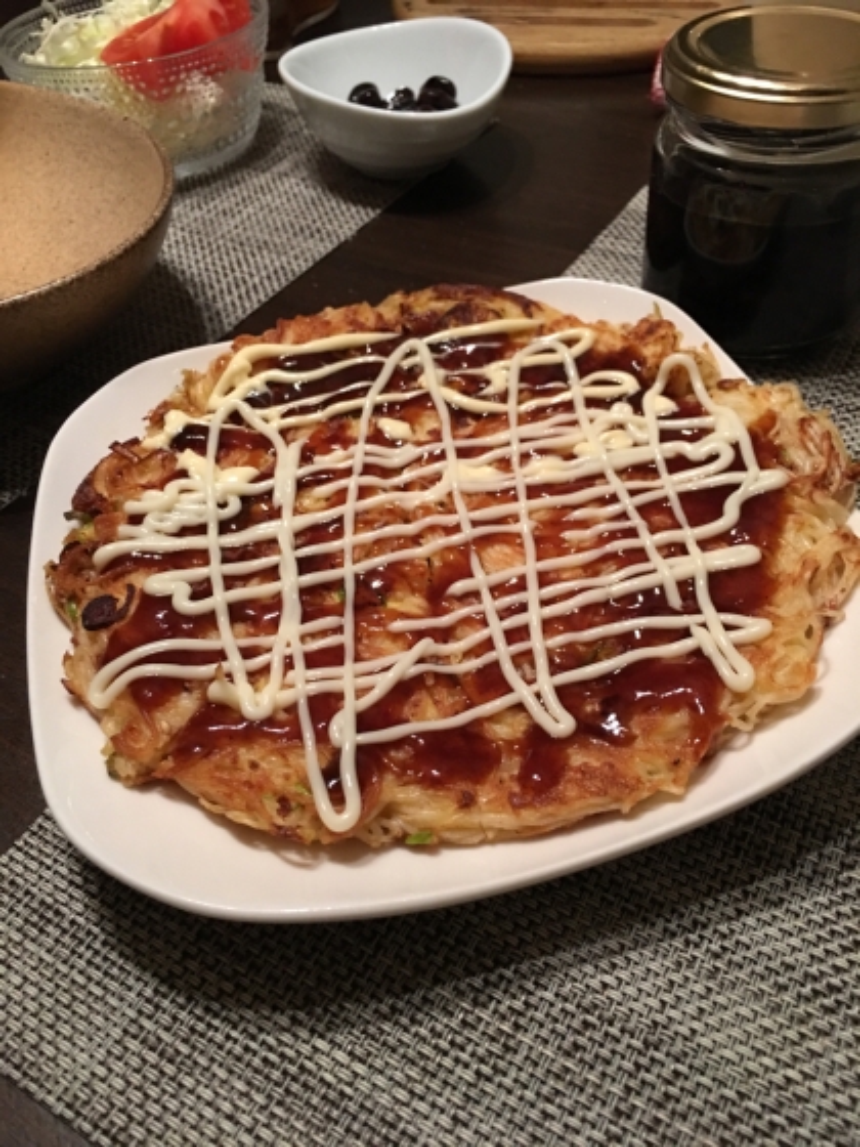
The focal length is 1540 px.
Q1. Depth of the white ceramic dish at <398, 70> from the viewer in inches?
A1. 27.8 inches

Q2. Compute the depth of the surface at <555, 78> in camera coordinates. Answer in inches.
A2. 29.8 inches

Q3. Which is closer to where the photo was taken from, the surface at <451, 648> or the surface at <457, 250>?
A3. the surface at <451, 648>

Q4. What distance is the surface at <25, 224> from the camera at in inches?
A4. 23.4 inches

Q5. Distance of the white ceramic dish at <398, 70> relative to the surface at <457, 250> in inches?
A5. 5.0 inches

